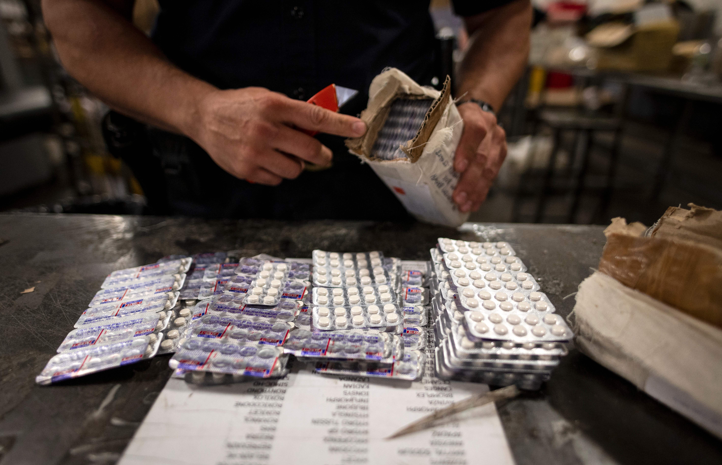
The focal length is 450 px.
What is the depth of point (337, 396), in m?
0.335
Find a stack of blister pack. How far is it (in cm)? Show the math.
Location: (120, 322)
Edges: (38, 382), (191, 260)
Size in the image = sqrt((191 - 38)**2 + (382 - 260)**2) = 196 px
Actual size ~ 16.8 cm
Depth = focal length * actual size / size in the image = 450 * 16.8 / 196 = 38.6 cm
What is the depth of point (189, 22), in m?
0.571
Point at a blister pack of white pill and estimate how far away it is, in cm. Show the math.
Location: (94, 360)
Edges: (35, 377), (151, 344)
Size in the image = sqrt((151 - 35)**2 + (377 - 344)**2) = 121 px
Actual size ~ 9.3 cm
Depth = focal length * actual size / size in the image = 450 * 9.3 / 121 = 34.6 cm
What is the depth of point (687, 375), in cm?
29.8
